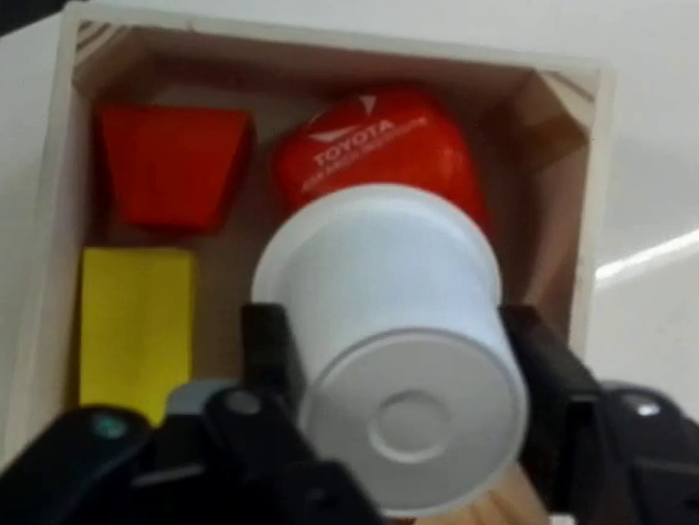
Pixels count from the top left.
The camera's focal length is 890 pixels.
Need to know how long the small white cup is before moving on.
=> 6.3 centimetres
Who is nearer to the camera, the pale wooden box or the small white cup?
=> The small white cup
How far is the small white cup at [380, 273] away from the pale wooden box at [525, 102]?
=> 10.0 centimetres
